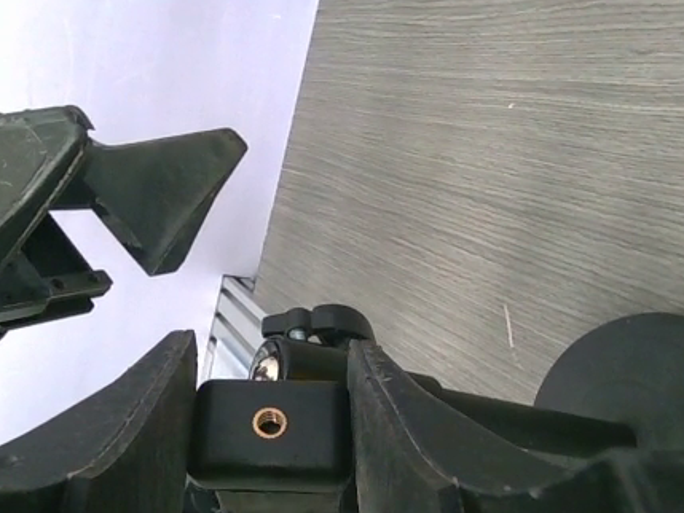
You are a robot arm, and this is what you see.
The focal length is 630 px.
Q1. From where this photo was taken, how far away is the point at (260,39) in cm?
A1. 63.4 cm

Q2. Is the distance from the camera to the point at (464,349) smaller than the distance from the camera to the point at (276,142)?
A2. yes

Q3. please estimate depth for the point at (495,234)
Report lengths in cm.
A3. 36.9 cm

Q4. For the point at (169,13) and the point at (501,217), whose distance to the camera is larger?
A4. the point at (169,13)

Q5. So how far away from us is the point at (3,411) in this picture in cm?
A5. 61.3 cm

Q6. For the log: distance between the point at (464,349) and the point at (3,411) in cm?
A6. 49.7 cm

